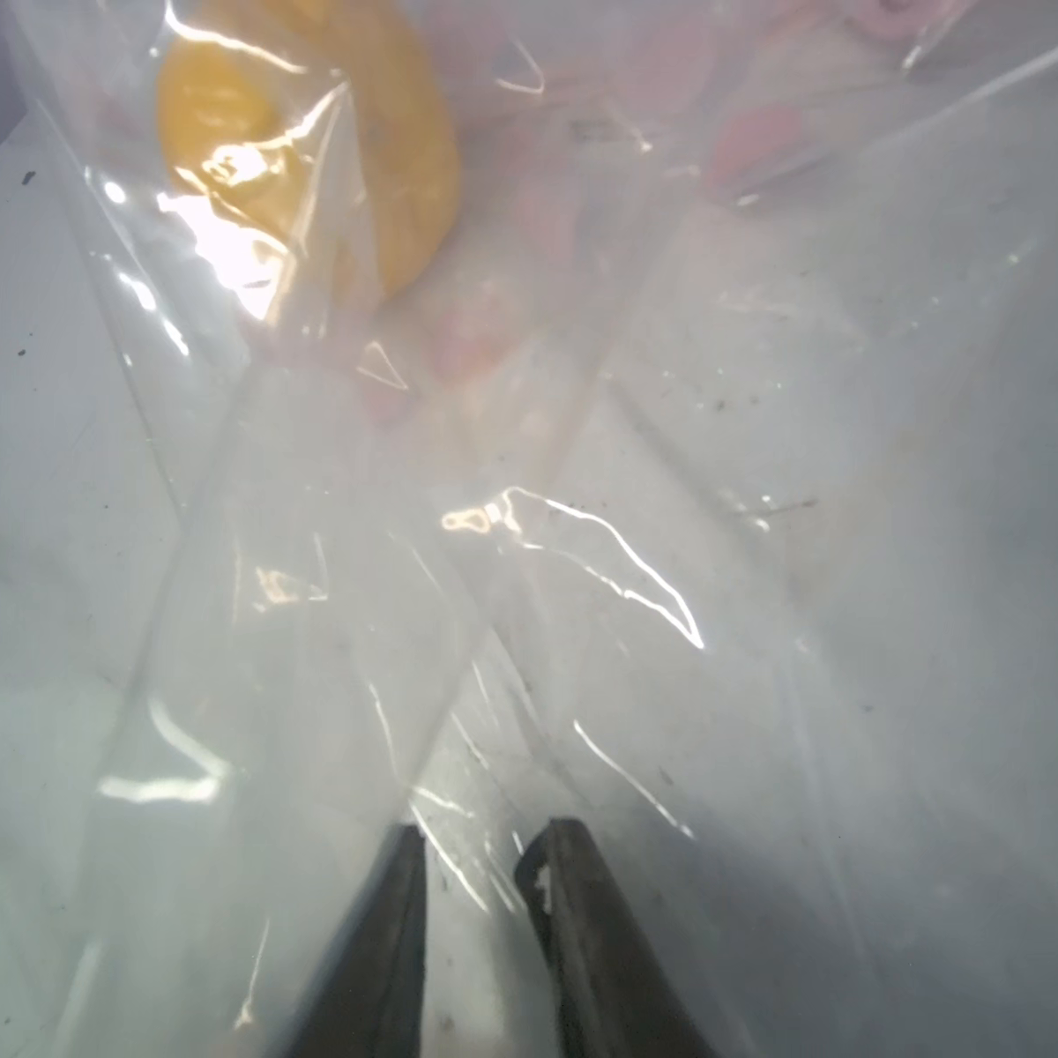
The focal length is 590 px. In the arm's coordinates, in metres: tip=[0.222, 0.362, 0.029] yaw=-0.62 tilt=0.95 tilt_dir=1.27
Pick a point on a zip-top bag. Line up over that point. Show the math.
Zip-top bag: pixel (471, 550)
Spot straight below the gripper: (520, 850)
Gap right in the picture: about -0.010 m
Gap up in the picture: about 0.055 m
Picture right, in the arm's axes = (cos(yaw), sin(yaw)) = (cos(-0.62), sin(-0.62)) = (0.814, -0.581)
Picture up, in the arm's axes = (-sin(yaw), cos(yaw)) = (0.581, 0.814)
Move = gap right * picture right + gap up * picture up = -0.010 * (0.814, -0.581) + 0.055 * (0.581, 0.814) = (0.024, 0.051) m
New position = tip + move = (0.222, 0.362) + (0.024, 0.051) = (0.246, 0.413) m
Length of the move = sqrt(0.024^2 + 0.051^2) = 0.056 m
Already lined up (within 0.02 m)? 0.056 >= 0.02, so no
